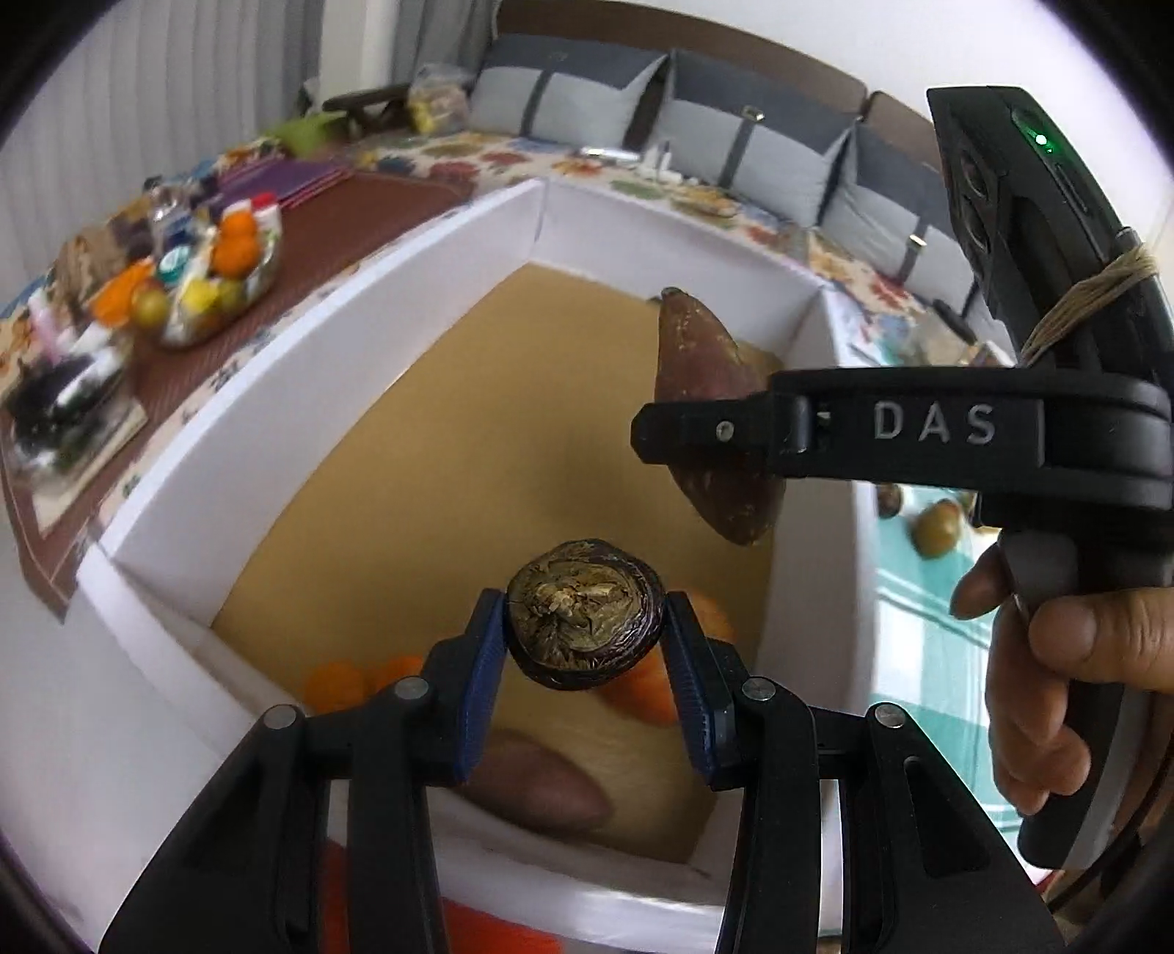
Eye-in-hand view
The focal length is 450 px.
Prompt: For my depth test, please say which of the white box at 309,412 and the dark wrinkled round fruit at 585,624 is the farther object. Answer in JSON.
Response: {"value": "white box"}

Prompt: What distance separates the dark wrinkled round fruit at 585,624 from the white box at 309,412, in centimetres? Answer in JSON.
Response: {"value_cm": 21.2}

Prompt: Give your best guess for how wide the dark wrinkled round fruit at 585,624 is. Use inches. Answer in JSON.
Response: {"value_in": 1.6}

